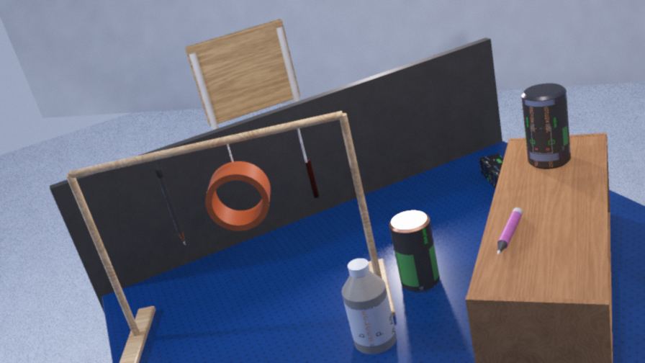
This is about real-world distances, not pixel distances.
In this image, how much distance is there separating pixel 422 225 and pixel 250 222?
27.1 centimetres

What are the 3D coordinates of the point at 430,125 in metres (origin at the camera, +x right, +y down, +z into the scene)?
(0.242, -0.124, 1.507)

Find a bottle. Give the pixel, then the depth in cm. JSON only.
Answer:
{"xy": [368, 309], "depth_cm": 97.0}

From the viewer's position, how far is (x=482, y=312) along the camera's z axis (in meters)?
0.818

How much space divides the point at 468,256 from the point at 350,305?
29.8cm

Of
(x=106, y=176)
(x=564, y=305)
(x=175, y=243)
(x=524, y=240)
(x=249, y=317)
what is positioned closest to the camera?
(x=564, y=305)

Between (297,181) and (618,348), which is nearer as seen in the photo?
(618,348)

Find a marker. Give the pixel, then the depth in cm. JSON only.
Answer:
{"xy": [509, 230], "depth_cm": 91.0}

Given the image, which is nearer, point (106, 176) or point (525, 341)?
point (525, 341)

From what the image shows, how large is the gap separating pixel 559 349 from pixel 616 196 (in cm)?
54.0

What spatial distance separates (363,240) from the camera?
1303 millimetres

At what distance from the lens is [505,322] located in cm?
81.4

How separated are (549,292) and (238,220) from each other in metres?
0.474

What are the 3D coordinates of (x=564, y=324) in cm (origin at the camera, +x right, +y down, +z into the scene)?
(28.1, 16.6, 78.7)

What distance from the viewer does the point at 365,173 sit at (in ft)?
4.874

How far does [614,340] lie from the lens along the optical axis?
0.923 metres

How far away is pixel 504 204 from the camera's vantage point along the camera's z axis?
0.998 metres

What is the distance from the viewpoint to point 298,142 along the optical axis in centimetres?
140.2

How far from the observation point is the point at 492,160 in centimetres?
141.1
